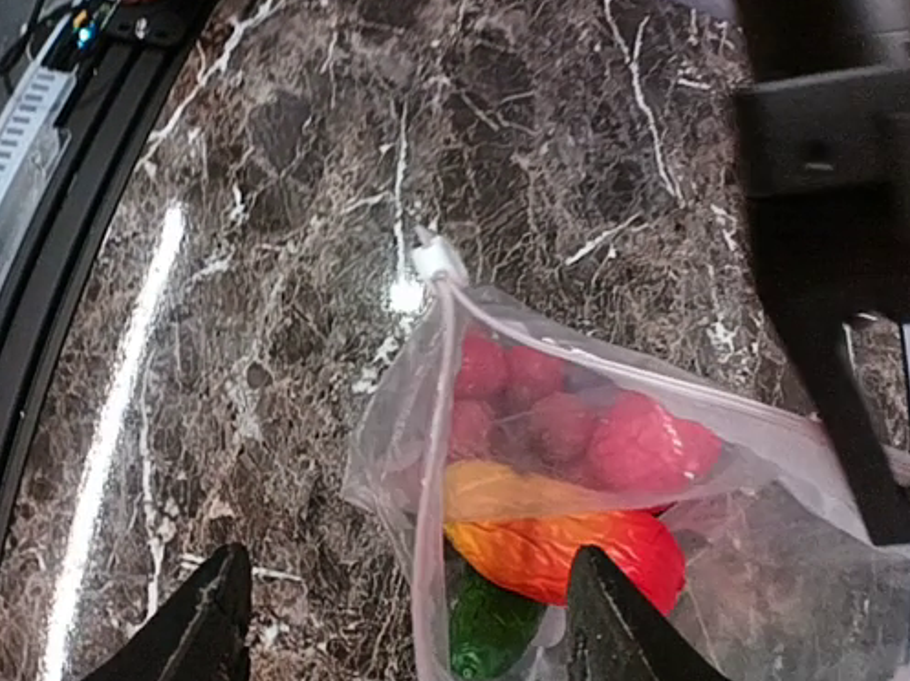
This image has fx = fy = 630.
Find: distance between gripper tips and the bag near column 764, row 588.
roughly 42.1 cm

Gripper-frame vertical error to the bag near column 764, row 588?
down 28.7 cm

